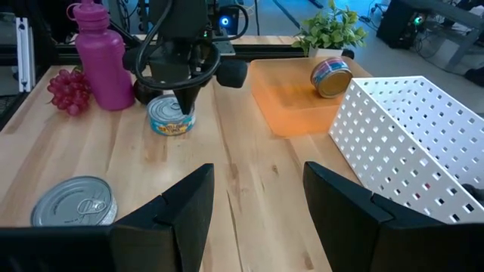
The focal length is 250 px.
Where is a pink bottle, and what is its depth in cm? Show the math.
Location: (100, 45)
Edge pixels: (82, 61), (124, 47)
Size in pixels = sqrt((124 - 82)**2 + (61 - 47)**2) = 44 px
Actual size ~ 7.2 cm
Distance from the camera = focal length * actual size / size in pixels = 250 * 7.2 / 44 = 40.9 cm
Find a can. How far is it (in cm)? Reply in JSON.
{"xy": [78, 204], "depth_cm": 29.8}
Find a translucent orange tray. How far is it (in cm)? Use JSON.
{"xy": [299, 112], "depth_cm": 42.4}
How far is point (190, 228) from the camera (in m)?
0.071
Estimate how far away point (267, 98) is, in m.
0.456
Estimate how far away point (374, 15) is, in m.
3.837
